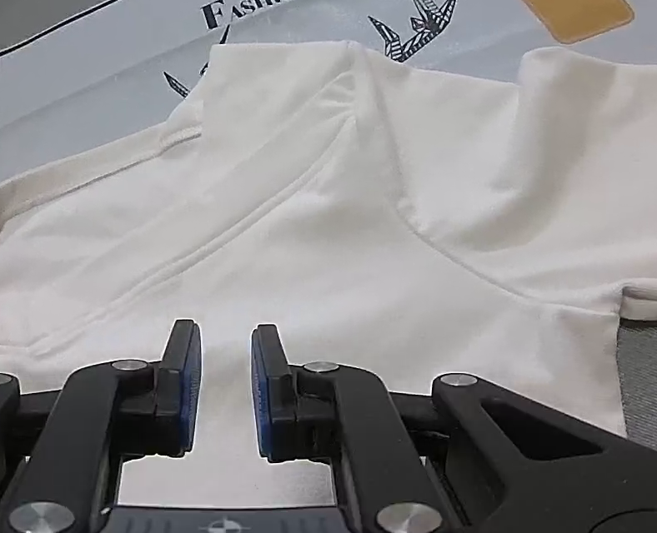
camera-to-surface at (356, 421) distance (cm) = 8.5
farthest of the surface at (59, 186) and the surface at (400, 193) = surface at (59, 186)
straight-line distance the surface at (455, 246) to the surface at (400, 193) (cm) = 3.8
